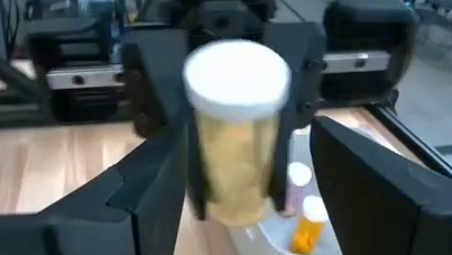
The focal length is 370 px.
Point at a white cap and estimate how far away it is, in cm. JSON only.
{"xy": [238, 74], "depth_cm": 11.0}
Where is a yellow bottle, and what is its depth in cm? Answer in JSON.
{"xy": [315, 217], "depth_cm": 34.4}
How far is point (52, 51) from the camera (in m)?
0.17
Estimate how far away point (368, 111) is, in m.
0.64
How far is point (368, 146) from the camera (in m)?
0.08
